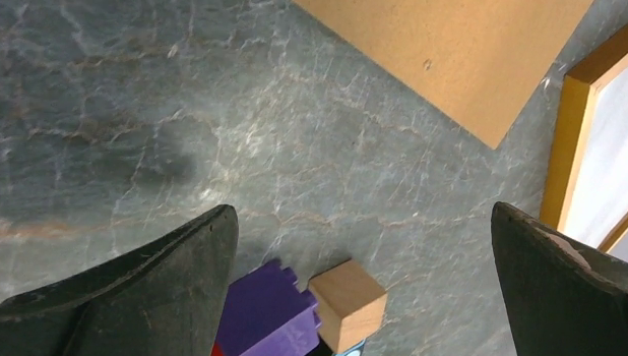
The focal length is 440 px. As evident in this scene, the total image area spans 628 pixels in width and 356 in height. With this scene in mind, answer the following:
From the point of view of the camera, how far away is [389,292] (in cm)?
29.2

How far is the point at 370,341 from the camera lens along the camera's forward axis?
1.029 ft

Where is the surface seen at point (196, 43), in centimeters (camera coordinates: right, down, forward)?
(-3.5, -4.0, 13.4)

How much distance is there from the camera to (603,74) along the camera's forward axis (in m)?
0.278

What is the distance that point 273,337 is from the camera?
181 mm

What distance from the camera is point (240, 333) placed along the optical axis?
0.180 meters

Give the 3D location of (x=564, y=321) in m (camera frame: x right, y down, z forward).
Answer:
(0.053, 0.031, 0.089)

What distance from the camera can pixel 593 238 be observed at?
57.3cm

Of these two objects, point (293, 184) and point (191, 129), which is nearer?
point (191, 129)

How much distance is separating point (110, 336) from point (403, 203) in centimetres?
18.7

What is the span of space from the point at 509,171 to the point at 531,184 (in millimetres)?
55

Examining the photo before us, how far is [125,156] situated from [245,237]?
0.064m

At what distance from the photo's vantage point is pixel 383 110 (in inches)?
7.77

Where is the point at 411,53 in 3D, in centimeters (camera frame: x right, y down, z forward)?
(4.2, -5.4, 18.5)

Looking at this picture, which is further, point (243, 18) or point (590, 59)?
point (590, 59)

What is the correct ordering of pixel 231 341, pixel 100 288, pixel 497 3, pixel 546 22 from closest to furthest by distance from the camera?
pixel 100 288 < pixel 231 341 < pixel 497 3 < pixel 546 22

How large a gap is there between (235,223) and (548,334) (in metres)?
0.099

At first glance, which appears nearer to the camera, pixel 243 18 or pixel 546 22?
pixel 243 18

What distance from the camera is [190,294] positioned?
114mm

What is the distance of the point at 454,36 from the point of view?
19.5cm

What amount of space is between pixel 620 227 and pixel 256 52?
2.308 feet

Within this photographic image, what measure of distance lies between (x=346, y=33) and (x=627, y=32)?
27.1 centimetres

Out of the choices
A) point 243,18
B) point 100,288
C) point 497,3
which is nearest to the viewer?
point 100,288
